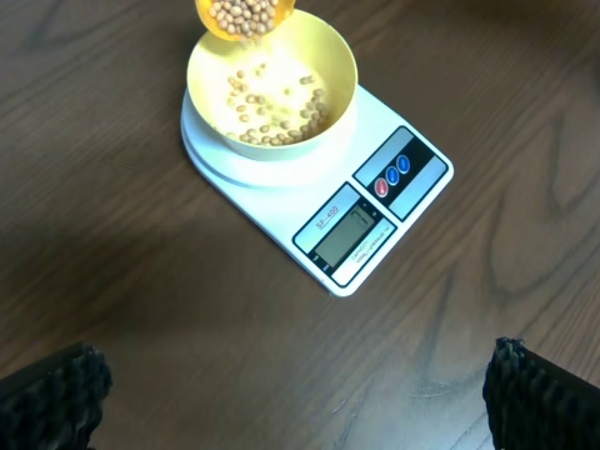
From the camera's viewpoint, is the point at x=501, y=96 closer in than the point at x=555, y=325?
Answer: No
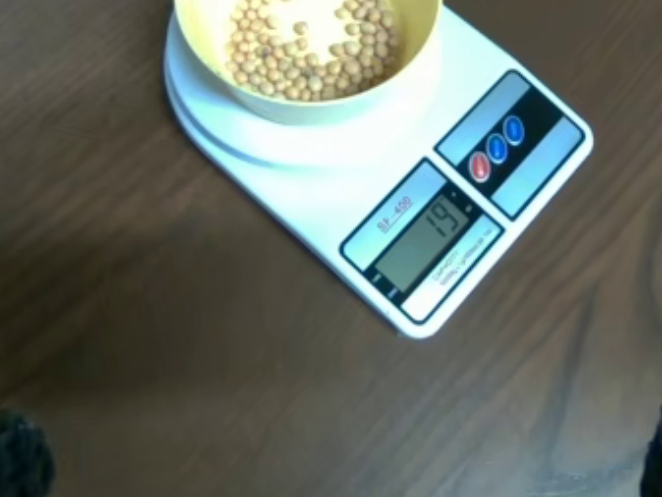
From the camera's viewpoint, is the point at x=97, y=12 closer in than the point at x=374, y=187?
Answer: No
